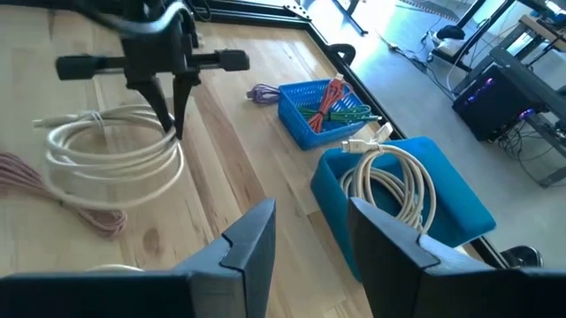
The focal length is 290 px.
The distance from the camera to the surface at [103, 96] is 40.4 centimeters.
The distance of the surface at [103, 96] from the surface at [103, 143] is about 8.5 centimeters.
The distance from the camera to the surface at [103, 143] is 36.1 centimeters.
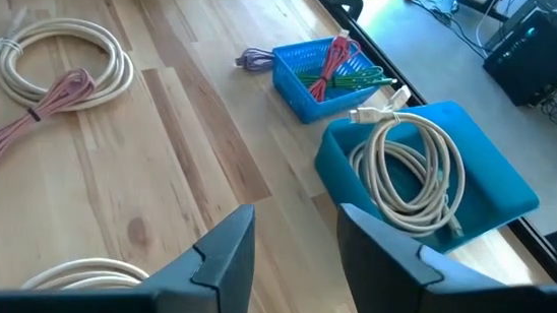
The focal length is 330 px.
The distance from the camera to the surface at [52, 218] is 29.9 centimeters.
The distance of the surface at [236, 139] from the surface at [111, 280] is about 21.1 centimeters.
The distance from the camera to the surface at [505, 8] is 307.0 centimeters.
